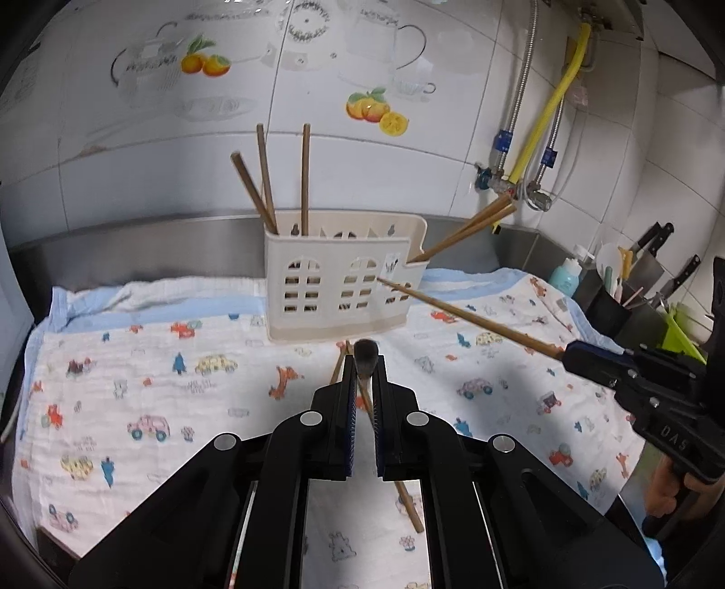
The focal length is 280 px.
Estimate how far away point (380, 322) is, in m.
0.366
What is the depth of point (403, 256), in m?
0.305
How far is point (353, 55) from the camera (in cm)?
26.8
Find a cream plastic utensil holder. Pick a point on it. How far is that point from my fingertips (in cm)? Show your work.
Where the fingertips would meet: at (365, 365), depth: about 13.1 cm
Cream plastic utensil holder: at (323, 289), depth: about 29.4 cm
Ahead = object depth - fingertip depth = 29.4 - 13.1 = 16.3 cm
Right of the fingertips: about -4.5 cm
Down from the fingertips: about -3.9 cm
Total distance = sqrt(ahead^2 + right^2 + down^2) = sqrt(16.3^2 + (-4.5)^2 + (-3.9)^2) = 17.4 cm
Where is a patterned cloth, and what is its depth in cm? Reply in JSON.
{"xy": [147, 401], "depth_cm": 20.9}
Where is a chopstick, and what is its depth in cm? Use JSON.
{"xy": [238, 160], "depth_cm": 17.1}
